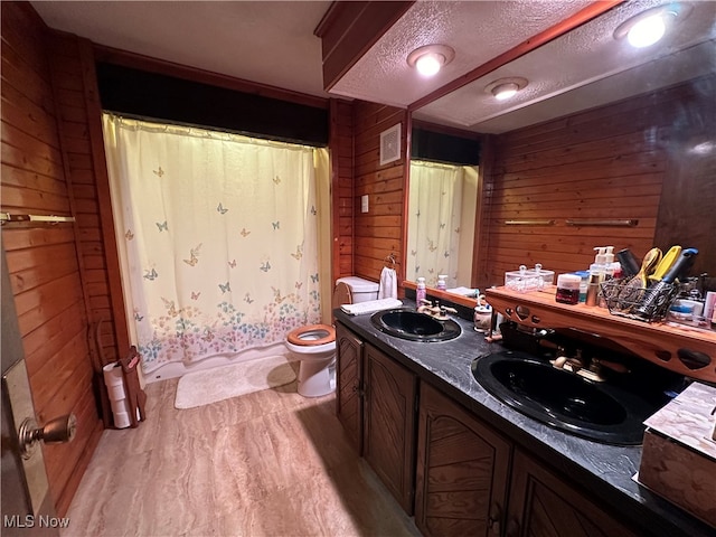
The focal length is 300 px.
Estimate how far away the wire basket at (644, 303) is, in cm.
88.3
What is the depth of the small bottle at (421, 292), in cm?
185.0
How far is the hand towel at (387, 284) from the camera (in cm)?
213.7
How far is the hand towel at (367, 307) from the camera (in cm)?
177.2
